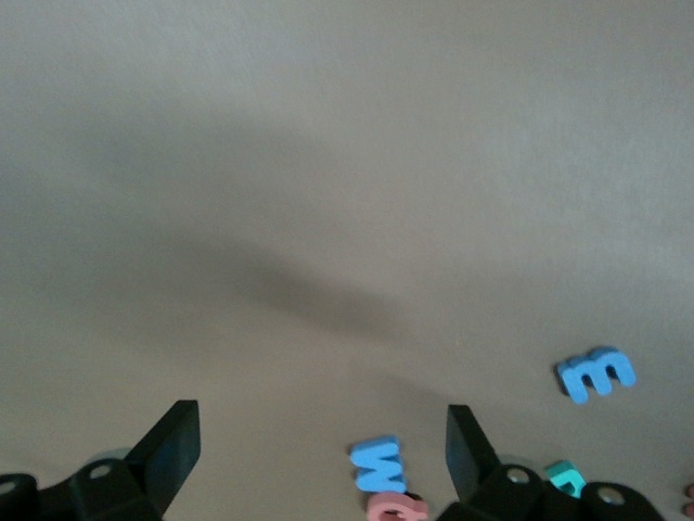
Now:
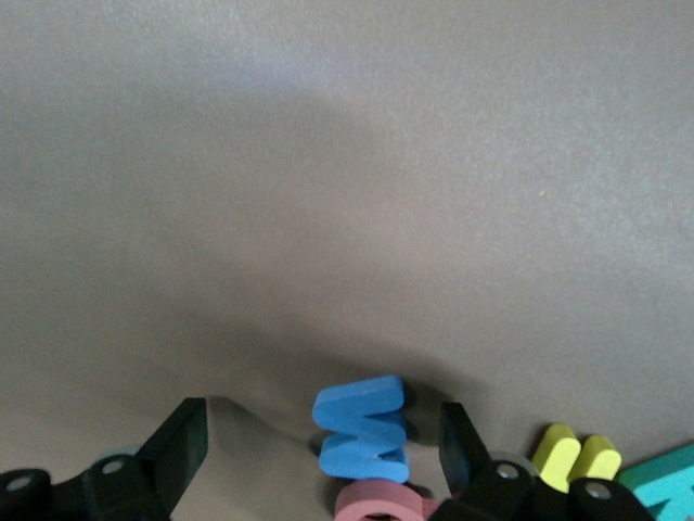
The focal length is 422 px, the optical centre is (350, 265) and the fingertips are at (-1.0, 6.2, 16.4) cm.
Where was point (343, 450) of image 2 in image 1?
[369, 477]
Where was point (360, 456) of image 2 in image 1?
[378, 480]
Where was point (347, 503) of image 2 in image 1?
[372, 505]
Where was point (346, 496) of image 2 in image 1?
[372, 502]
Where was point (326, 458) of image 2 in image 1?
[360, 482]
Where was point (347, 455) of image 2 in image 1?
[372, 479]
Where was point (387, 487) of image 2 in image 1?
[394, 496]
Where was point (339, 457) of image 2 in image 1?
[368, 481]
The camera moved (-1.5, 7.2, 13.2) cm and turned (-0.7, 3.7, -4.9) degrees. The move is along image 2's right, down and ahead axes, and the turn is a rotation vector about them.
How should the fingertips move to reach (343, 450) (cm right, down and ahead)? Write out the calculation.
Match in image 1: (369, 477)
Lens distortion: small, but the parallax is too slight for a reliable depth
Depth ≈ 14.5 cm
Right of the camera = (x − centre x) × depth / focal length = (343 − 350) × 14.5 / 422 = -0.2 cm
Down from the camera = (y − centre y) × depth / focal length = (450 − 265) × 14.5 / 422 = 6.4 cm
Offset = (right, down, depth) − fingertips = (-0.2, 6.4, 14.5) − (-1.0, 6.2, 16.4) = (0.8, 0.2, -1.9) cm
Between the fingers? yes
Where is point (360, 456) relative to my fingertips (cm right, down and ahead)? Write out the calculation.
Match in image 1: (378, 480)
Lens distortion: small
Without the rotation = (378, 480) rotated by (0.7, -3.7, 4.9) degrees = (333, 474)
Shift in x = 333 − 360 = -27 px
Pixels from centre = 333 − 350 = -17 px
Depth = (focal length × move right − pixels from centre × move ahead) / shift = (422 × (-1.5) − (-17) × 13.2) / (-27) = (-633 − (-224.4)) / (-27) = -408.6 / (-27) = 15.1 cm
Right of the camera = (x − centre x) × depth / focal length = (360 − 350) × 15.1 / 422 = 0.4 cm
Down from the camera = (y − centre y) × depth / focal length = (456 − 265) × 15.1 / 422 = 6.8 cm
Offset = (right, down, depth) − fingertips = (0.4, 6.8, 15.1) − (-1.0, 6.2, 16.4) = (1.4, 0.6, -1.3) cm
Between the fingers? yes
